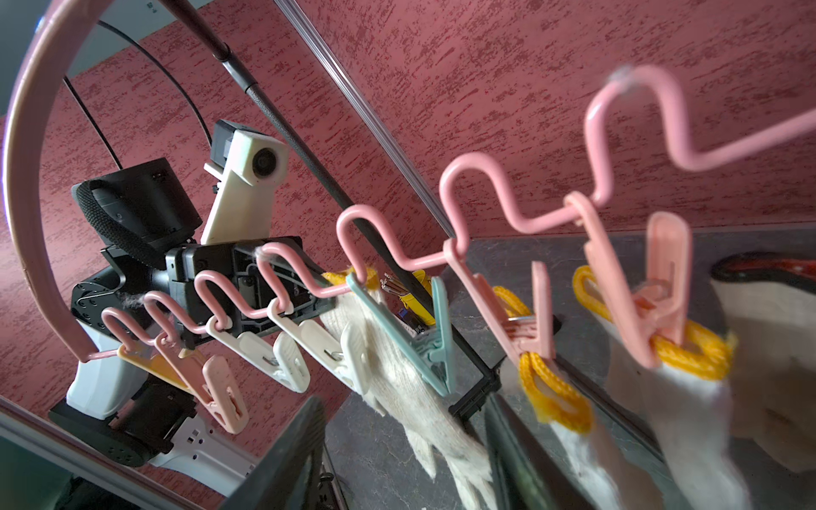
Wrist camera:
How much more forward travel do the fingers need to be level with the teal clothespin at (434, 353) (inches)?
1.6 in ahead.
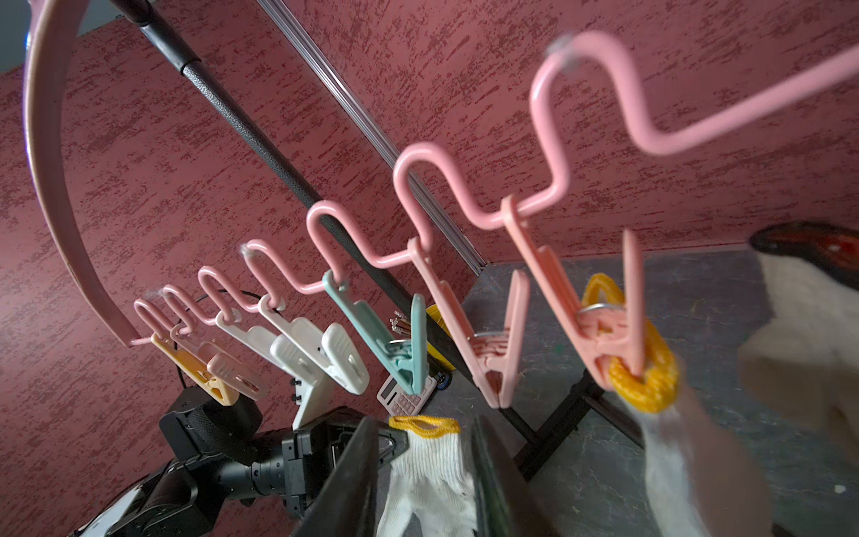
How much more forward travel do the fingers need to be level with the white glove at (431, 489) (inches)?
4.1 in ahead.
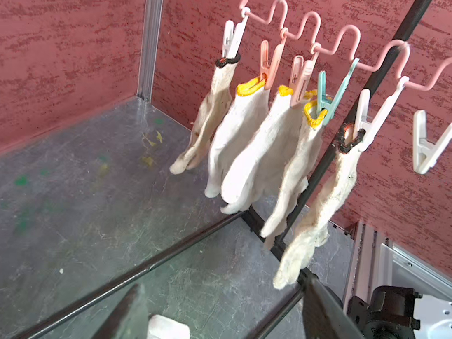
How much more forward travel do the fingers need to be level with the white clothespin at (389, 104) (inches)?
7.4 in ahead.
